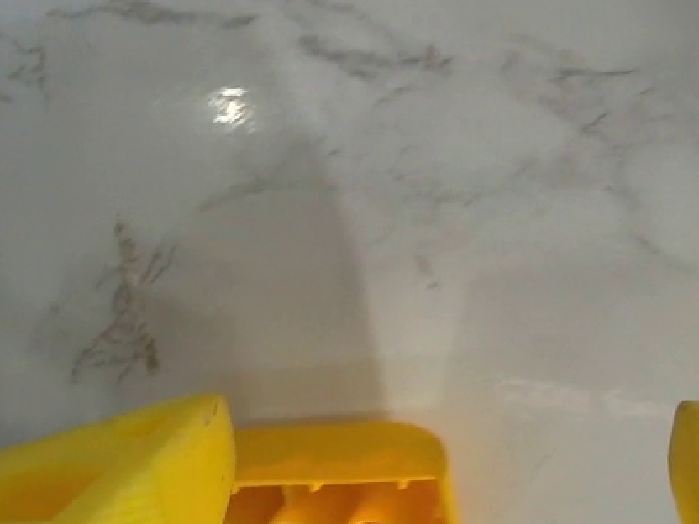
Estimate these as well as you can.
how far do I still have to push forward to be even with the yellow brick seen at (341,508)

1.2 centimeters.

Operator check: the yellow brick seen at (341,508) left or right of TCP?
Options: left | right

left

